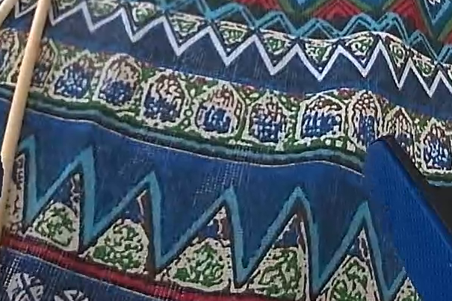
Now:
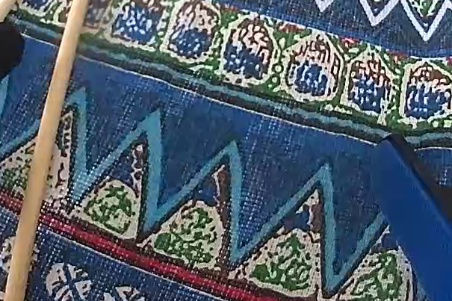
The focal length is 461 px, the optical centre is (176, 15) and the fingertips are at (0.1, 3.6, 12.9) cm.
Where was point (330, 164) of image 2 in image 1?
[235, 186]
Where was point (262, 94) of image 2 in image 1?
[175, 134]
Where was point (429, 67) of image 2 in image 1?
[322, 98]
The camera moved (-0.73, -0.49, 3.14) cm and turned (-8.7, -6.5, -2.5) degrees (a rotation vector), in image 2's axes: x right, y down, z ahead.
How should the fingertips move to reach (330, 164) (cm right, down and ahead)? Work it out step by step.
In image 1: (235, 186)
Lens distortion: too large to triangulate
Estimated depth ~ 11.1 cm
Right of the camera ~ 4.0 cm
Down from the camera ~ 3.9 cm
From the fingertips = (right, down, depth) - fingertips = (4.0, 3.9, 11.1) - (0.1, 3.6, 12.9) = (3.9, 0.3, -1.8) cm
Would closing now pinch that exact spot? maybe
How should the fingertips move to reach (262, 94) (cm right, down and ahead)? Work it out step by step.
In image 1: (175, 134)
Lens distortion: small
Without the rotation = (175, 134) rotated by (8.7, 6.5, 2.5) degrees = (223, 63)
Shift in x = 223 - 262 = -39 px
Pixels from centre = 223 - 176 = 47 px
Depth = (focal length * move right - pixels from centre * move ahead) / shift = (461 * (-0.73) - 47 * 3.14) / (-39) = (-336.53 - 147.58) / (-39) = -484.11 / (-39) = 12.4 cm
Right of the camera = (x - centre x) * depth / focal length = (262 - 176) * 12.4 / 461 = 2.3 cm
Down from the camera = (y - centre y) * depth / focal length = (94 - 15) * 12.4 / 461 = 2.1 cm
From the fingertips = (right, down, depth) - fingertips = (2.3, 2.1, 12.4) - (0.1, 3.6, 12.9) = (2.2, -1.5, -0.5) cm
Would closing now pinch that exact spot? maybe
